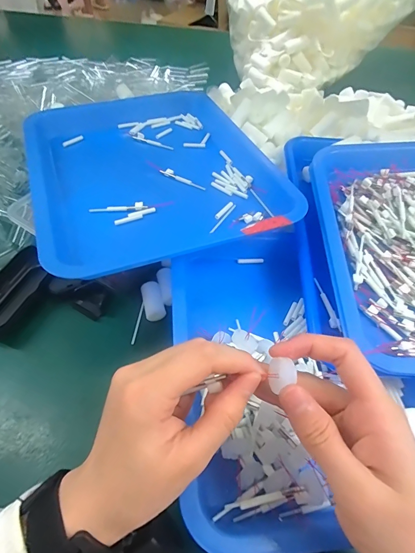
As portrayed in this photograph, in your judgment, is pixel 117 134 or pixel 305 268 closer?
pixel 305 268

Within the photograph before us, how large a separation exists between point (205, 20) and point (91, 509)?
111.15 inches

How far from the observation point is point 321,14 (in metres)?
0.582

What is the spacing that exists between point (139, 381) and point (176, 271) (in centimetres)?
17.3

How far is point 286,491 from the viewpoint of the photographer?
8.91 inches

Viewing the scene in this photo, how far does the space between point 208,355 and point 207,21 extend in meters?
2.757

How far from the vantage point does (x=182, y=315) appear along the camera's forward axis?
308 millimetres

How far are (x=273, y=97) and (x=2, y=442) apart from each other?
21.10 inches

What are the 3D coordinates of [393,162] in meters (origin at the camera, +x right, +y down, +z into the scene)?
(0.223, -0.137, 0.409)

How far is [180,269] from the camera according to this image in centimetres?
34.0

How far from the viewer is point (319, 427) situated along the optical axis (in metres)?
0.173

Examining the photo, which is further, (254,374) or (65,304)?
(65,304)

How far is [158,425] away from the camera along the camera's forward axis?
168mm

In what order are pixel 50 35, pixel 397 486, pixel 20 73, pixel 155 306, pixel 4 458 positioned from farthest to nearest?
1. pixel 50 35
2. pixel 20 73
3. pixel 155 306
4. pixel 4 458
5. pixel 397 486

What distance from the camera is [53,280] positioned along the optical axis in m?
0.372

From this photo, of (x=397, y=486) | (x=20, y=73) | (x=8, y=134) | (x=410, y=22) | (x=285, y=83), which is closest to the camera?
(x=397, y=486)

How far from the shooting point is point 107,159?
450 millimetres

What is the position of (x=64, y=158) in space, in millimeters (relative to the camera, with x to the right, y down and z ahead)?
(-185, -154, 443)

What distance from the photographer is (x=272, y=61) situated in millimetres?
634

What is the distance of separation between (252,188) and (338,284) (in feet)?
0.525

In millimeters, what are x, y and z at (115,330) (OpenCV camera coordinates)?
(-97, 57, 360)

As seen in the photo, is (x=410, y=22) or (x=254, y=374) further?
(x=410, y=22)

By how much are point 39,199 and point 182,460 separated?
0.289m
